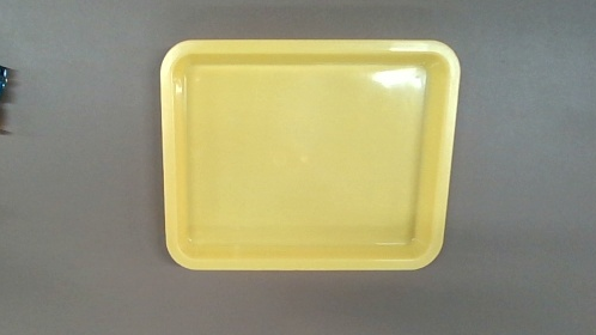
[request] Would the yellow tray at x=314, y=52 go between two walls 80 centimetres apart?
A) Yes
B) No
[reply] A) Yes
